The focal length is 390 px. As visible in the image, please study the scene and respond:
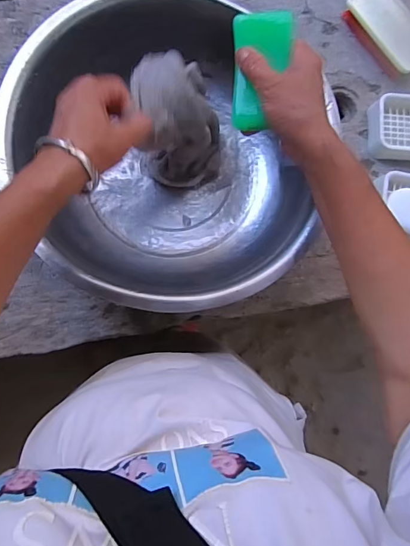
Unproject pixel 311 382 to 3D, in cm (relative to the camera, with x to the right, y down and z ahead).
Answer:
(32.5, 33.4, 122.3)

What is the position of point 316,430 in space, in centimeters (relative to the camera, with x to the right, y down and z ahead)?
(33.3, 46.9, 119.8)

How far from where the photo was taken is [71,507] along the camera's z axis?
195mm

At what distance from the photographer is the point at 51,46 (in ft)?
1.350

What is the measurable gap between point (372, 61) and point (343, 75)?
52mm

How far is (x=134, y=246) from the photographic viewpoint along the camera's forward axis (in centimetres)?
49.9

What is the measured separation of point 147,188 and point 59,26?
203 millimetres

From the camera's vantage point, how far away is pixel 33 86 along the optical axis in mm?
417

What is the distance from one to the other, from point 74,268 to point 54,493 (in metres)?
0.229

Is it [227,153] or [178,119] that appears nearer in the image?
[178,119]

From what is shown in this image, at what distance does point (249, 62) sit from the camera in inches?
14.02

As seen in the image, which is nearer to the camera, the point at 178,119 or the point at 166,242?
the point at 178,119

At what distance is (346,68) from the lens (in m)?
0.560

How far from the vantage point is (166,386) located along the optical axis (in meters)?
0.301

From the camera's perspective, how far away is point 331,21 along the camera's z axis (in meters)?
0.560

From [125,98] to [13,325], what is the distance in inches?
12.20

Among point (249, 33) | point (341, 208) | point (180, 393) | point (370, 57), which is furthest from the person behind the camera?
point (370, 57)

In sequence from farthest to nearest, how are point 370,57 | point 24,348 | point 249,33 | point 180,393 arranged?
point 370,57
point 24,348
point 249,33
point 180,393

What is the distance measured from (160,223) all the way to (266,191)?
14.7 centimetres

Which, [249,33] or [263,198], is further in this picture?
[263,198]

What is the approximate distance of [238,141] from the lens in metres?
0.530

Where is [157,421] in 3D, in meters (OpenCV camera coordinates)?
(-0.032, 0.100, 0.268)

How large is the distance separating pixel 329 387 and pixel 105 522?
1.121 metres
